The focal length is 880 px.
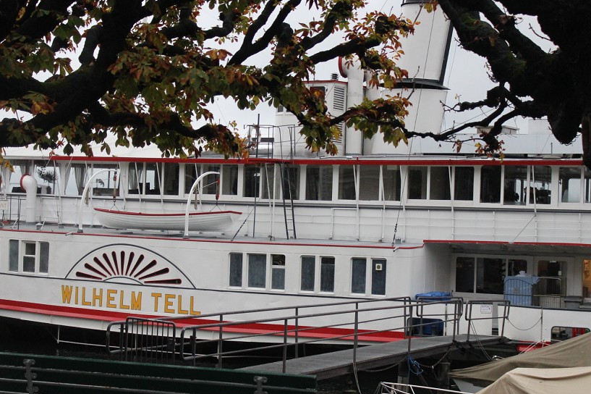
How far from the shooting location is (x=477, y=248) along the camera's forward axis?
22596mm

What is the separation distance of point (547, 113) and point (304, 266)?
1485 cm

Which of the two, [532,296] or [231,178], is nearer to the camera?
[532,296]

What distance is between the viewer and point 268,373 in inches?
256

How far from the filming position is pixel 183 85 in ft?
27.0

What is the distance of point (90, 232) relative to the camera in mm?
24602

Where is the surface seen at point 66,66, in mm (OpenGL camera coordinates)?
(-2355, 1337, -9043)

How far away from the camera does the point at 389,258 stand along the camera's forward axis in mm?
21146

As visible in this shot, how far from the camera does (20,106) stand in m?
8.59

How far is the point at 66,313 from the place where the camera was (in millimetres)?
24470

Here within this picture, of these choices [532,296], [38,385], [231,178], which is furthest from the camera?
[231,178]

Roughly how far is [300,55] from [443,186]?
44.0ft

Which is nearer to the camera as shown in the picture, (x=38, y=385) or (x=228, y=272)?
(x=38, y=385)

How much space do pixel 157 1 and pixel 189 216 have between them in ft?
49.3

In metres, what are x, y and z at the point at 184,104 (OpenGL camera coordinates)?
(-1.13, 0.94, -8.95)

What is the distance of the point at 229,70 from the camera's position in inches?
339

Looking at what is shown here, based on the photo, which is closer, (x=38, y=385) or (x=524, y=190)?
(x=38, y=385)

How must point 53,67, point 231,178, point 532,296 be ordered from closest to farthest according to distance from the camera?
1. point 53,67
2. point 532,296
3. point 231,178

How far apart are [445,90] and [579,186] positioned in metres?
6.26

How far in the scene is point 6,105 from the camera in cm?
955

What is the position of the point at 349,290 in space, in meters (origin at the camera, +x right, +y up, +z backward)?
(1.31, -2.28, -21.53)

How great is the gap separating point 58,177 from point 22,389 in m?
21.8

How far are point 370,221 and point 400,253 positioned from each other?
2131mm
